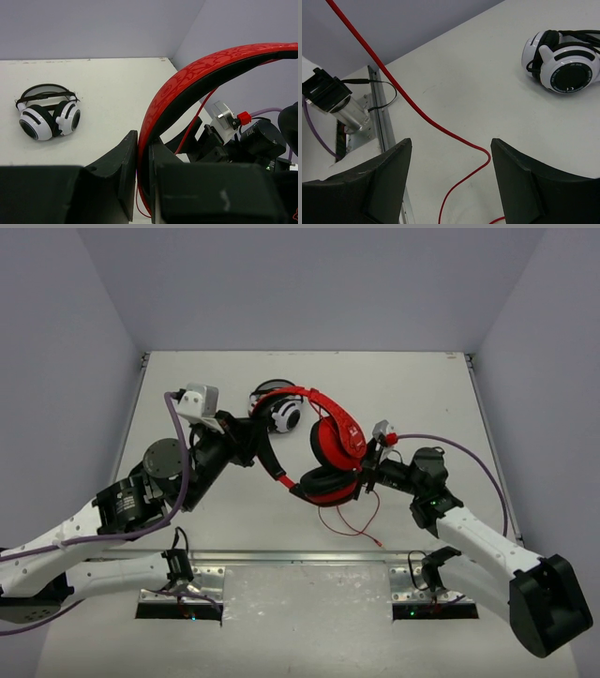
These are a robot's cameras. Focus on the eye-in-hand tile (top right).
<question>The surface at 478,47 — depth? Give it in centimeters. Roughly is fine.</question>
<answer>57</answer>
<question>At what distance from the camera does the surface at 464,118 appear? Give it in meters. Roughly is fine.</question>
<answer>0.42</answer>
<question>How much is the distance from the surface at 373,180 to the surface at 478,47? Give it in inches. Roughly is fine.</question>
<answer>22</answer>
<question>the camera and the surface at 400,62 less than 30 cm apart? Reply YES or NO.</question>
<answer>NO</answer>
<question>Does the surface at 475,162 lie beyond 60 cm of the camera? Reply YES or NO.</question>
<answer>NO</answer>
